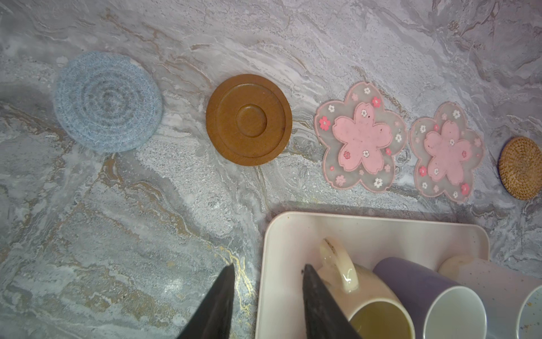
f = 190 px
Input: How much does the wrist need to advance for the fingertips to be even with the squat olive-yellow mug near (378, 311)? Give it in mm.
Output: Approximately 60 millimetres.
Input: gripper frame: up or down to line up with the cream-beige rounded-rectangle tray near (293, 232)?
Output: Go down.
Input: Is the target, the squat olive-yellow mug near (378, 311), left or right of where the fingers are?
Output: Confirmed: right.
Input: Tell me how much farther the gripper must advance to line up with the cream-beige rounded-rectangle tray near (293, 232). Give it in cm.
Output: Around 13.1 centimetres to go.
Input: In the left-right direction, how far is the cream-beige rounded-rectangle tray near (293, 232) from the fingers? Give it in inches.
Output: Roughly 1.4 inches to the right.
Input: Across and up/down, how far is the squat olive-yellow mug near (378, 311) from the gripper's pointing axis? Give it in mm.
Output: Move 125 millimetres to the right and 144 millimetres down.
